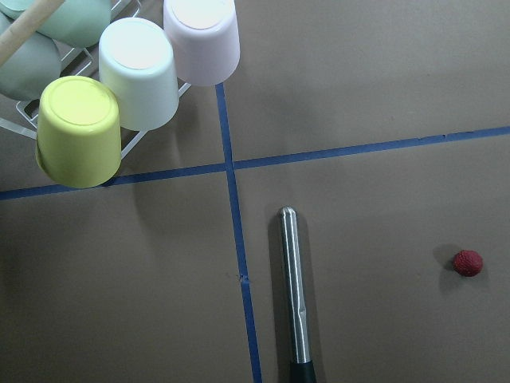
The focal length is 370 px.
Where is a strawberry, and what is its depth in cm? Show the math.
Position in the image: (468, 262)
Endpoints: (467, 250), (467, 276)
Apparent size = 276 - 250 = 26 px
Actual size: about 3.0 cm
Depth = focal length * actual size / apparent size = 370 * 3.0 / 26 = 42.7 cm
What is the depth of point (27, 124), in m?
0.439
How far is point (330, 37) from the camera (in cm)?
45.7
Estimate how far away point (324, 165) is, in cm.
44.5
